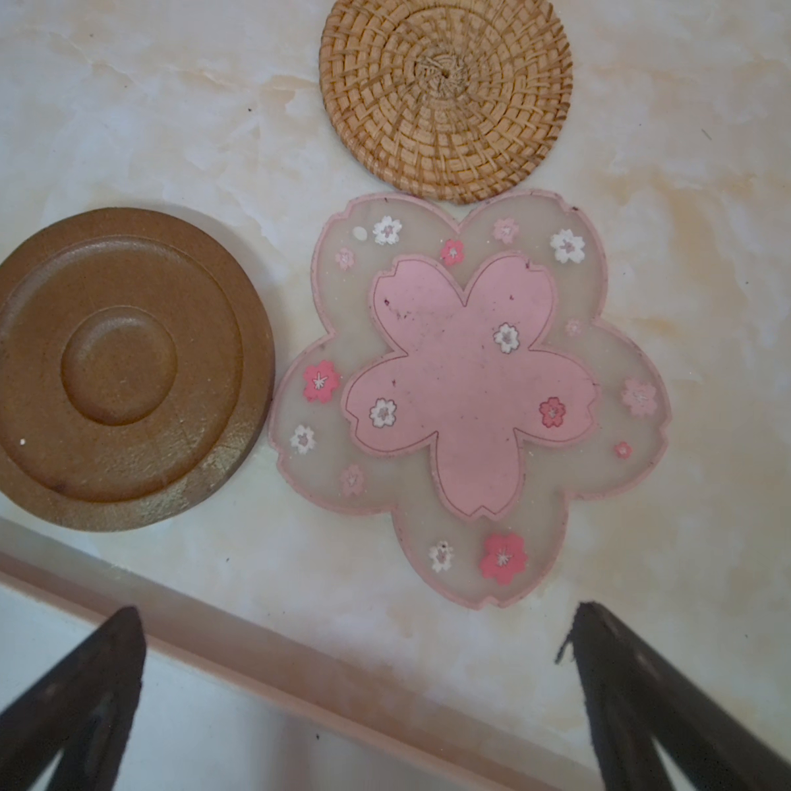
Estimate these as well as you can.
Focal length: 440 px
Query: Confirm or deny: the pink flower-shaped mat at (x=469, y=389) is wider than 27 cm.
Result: No.
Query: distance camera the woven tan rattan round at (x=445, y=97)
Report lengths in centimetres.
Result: 18.8 cm.
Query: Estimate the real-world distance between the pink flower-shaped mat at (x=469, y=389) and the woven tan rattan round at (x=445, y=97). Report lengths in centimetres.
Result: It's about 11.6 cm.
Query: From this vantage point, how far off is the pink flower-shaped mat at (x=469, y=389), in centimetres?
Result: 17.4 cm.
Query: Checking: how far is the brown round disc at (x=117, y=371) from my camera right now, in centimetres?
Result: 16.4 cm.
